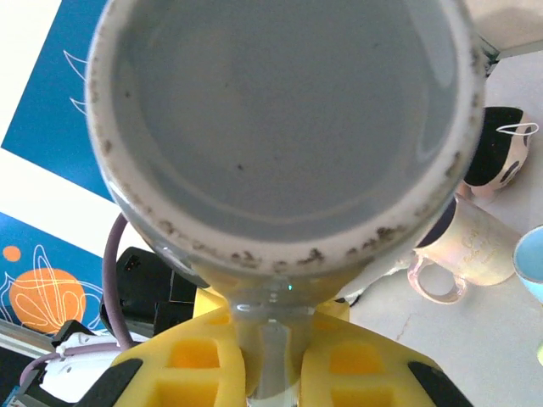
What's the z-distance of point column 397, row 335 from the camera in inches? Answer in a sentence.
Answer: It's about 20.4 inches away.
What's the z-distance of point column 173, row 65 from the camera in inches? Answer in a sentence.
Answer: It's about 2.4 inches away.
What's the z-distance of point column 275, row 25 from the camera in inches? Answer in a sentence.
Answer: It's about 2.4 inches away.
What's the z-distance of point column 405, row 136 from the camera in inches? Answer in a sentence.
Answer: It's about 2.3 inches away.
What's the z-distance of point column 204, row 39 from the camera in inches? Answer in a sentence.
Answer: It's about 2.5 inches away.
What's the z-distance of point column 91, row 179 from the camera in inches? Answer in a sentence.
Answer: It's about 26.5 inches away.
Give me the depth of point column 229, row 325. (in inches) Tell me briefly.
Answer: Around 3.1 inches.
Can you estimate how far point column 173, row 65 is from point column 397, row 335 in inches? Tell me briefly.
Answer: Roughly 21.9 inches.
